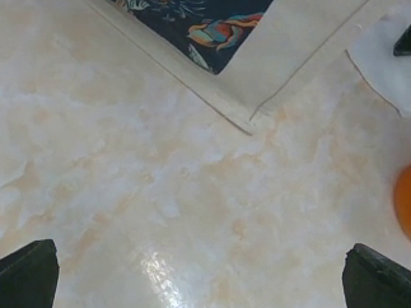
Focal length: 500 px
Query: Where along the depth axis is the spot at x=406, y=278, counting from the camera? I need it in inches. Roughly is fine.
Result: About 4 in.
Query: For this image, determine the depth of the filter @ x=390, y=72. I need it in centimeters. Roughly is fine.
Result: About 50 cm.
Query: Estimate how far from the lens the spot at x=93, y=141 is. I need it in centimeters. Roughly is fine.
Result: About 35 cm.
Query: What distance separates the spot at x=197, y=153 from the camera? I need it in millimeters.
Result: About 377 mm.
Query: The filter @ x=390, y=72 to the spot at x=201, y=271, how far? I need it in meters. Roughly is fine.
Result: About 0.29 m.
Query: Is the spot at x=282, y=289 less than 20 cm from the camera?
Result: No.
